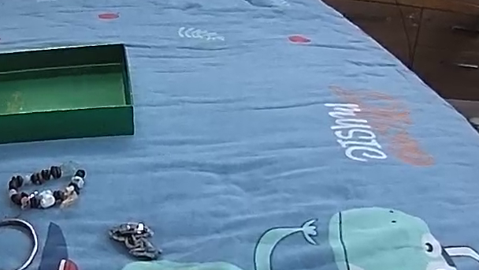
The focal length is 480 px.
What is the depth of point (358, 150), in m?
0.498
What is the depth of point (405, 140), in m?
0.525
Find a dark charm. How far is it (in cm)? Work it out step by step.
Position in the image: (135, 239)
Opposite edges: (119, 224), (158, 256)
Apparent size = √((158 − 119)² + (256 − 224)²) = 50 px
True size ≈ 4.1 cm
Distance = focal length × true size / apparent size = 480 × 4.1 / 50 = 39.4 cm
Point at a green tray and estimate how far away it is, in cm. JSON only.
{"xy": [7, 121], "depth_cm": 49.7}
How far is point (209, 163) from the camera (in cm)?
48.0
